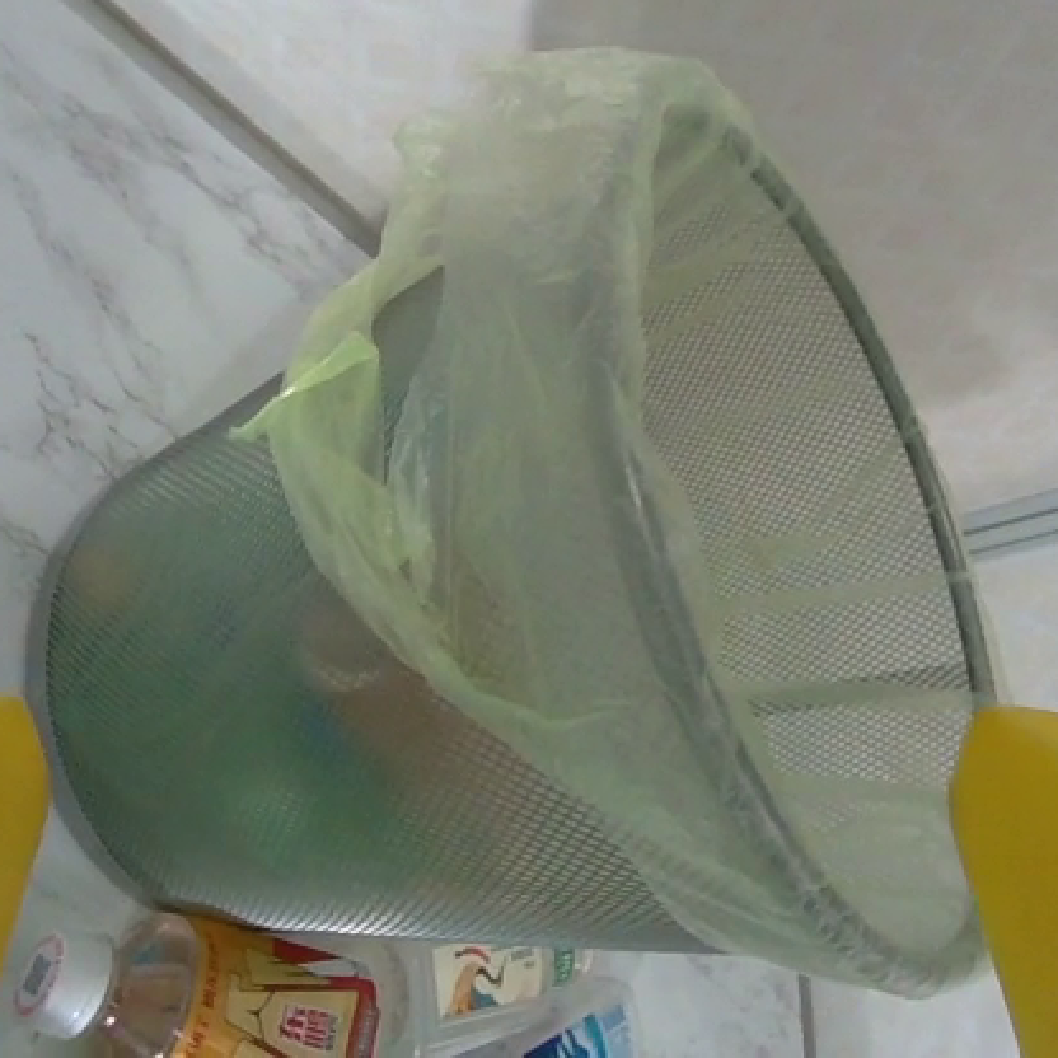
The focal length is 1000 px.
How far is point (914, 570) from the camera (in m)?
0.396
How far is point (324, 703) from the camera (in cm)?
27.0
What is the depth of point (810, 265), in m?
0.388
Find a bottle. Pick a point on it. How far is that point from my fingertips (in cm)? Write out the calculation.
Where the fingertips would meet: at (497, 753), depth ≈ 9.5 cm
Bottle: at (189, 988), depth ≈ 33.0 cm
Forward = object depth - fingertip depth = 33.0 - 9.5 = 23.5 cm
Right of the fingertips ≈ -10.1 cm
Down from the fingertips ≈ 15.3 cm
Distance = √(forward² + right² + down²) = √(23.5² + (-10.1)² + 15.3²) = 29.8 cm
